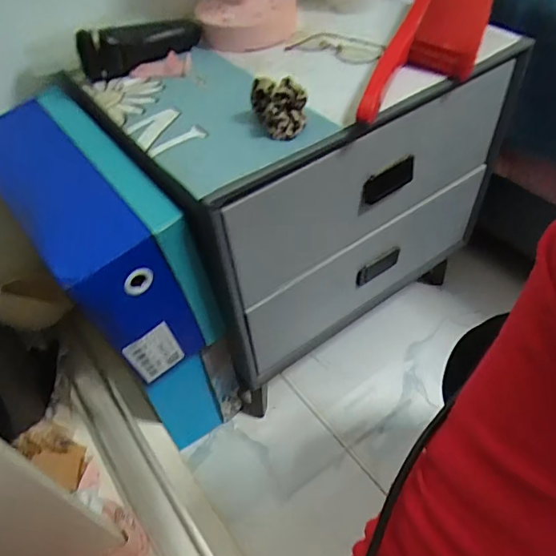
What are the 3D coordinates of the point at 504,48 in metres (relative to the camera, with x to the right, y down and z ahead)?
(0.264, -0.267, 0.547)

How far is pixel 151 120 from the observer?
0.48 m

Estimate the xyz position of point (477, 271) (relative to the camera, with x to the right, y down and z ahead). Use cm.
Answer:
(36.3, -1.1, 85.3)

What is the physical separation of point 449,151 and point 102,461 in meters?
0.61

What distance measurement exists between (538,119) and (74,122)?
60.1 cm

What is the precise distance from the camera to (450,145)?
1.962 ft

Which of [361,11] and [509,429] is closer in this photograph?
[509,429]

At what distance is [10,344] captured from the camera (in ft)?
2.25

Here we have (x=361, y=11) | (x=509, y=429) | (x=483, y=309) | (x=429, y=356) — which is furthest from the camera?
(x=483, y=309)

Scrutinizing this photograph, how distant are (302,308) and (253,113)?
25.5 cm

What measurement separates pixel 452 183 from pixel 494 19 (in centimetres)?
20.4

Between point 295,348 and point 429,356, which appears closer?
point 295,348

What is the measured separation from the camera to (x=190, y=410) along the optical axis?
742 mm

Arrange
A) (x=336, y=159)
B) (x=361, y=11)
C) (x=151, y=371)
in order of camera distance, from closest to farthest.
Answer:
(x=336, y=159)
(x=151, y=371)
(x=361, y=11)

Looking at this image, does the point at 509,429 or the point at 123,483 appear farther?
the point at 123,483

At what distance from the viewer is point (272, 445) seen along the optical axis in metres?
0.75

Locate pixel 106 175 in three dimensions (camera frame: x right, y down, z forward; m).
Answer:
(-0.176, -0.105, 0.480)

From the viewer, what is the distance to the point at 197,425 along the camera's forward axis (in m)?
0.75

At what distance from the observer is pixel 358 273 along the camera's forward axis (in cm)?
64.8

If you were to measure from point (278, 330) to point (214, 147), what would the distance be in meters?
0.25

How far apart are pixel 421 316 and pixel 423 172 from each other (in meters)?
0.36

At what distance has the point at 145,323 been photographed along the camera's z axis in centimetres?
47.9

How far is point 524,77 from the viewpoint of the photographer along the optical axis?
59.8cm
